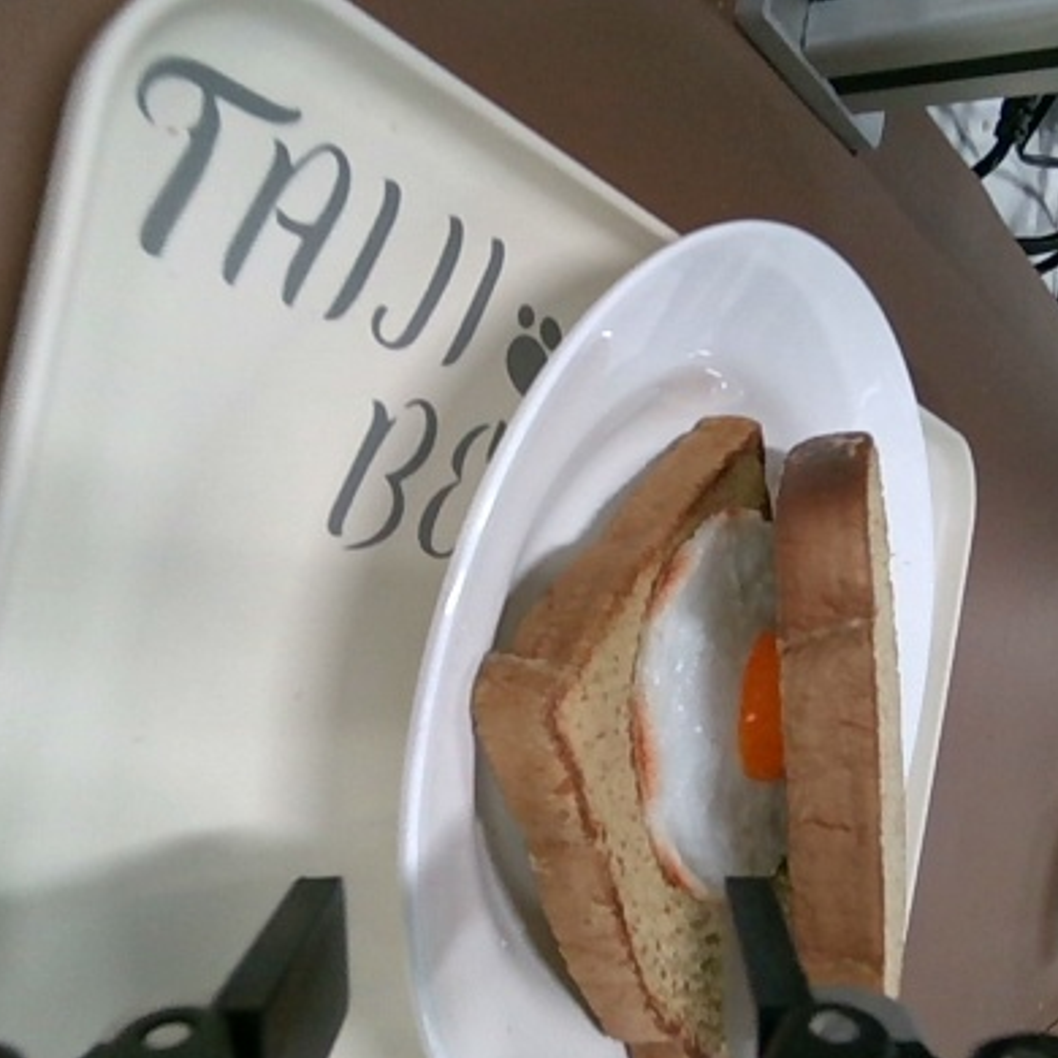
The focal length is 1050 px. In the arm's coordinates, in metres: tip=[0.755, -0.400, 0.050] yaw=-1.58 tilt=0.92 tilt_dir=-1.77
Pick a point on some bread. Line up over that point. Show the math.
Bread: at (641, 945)
Where the gripper would land: (429, 878)
Offset right in the picture ≈ 0.050 m
Offset up in the picture ≈ -0.040 m
Picture right, in the arm's axes = (cos(yaw), sin(yaw)) = (cos(-1.58), sin(-1.58)) = (-0.009, -1.000)
Picture up, in the arm's axes = (-sin(yaw), cos(yaw)) = (1.000, -0.009)
Move = offset right · picture right + offset up · picture up = 0.050 · (-0.009, -1.000) + (-0.040) · (1.000, -0.009) = (-0.040, -0.050) m
Goal = tip + move = (0.755, -0.400) + (-0.040, -0.050) = (0.715, -0.450) m
Length of the move = √((-0.040)² + (-0.050)²) = 0.064 m
Already lined up (within 0.02 m)? 0.064 ≥ 0.02, so no
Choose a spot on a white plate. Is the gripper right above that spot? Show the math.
White plate: at (750, 321)
Where the gripper would land: (429, 878)
Offset right in the picture ≈ 0.126 m
Offset up in the picture ≈ 0.086 m
Picture right, in the arm's axes = (cos(yaw), sin(yaw)) = (cos(-1.58), sin(-1.58)) = (-0.009, -1.000)
Picture up, in the arm's axes = (-sin(yaw), cos(yaw)) = (1.000, -0.009)
Move = offset right · picture right + offset up · picture up = 0.126 · (-0.009, -1.000) + 0.086 · (1.000, -0.009) = (0.085, -0.127) m
Goal = tip + move = (0.755, -0.400) + (0.085, -0.127) = (0.840, -0.527) m
Length of the move = √(0.085² + (-0.127)²) = 0.153 m
Lined up (within 0.02 m)? 0.153 ≥ 0.02, so no
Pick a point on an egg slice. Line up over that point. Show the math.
Egg slice: at (709, 774)
Where the gripper would land: (429, 878)
Offset right in the picture ≈ 0.073 m
Offset up in the picture ≈ -0.008 m (measured parallel to the ground, though from here the point appears above the landing spot)
Picture right, in the arm's axes = (cos(yaw), sin(yaw)) = (cos(-1.58), sin(-1.58)) = (-0.009, -1.000)
Picture up, in the arm's axes = (-sin(yaw), cos(yaw)) = (1.000, -0.009)
Move = offset right · picture right + offset up · picture up = 0.073 · (-0.009, -1.000) + (-0.008) · (1.000, -0.009) = (-0.009, -0.073) m
Goal = tip + move = (0.755, -0.400) + (-0.009, -0.073) = (0.746, -0.473) m
Length of the move = √((-0.009)² + (-0.073)²) = 0.074 m
Already lined up (within 0.02 m)? 0.074 ≥ 0.02, so no
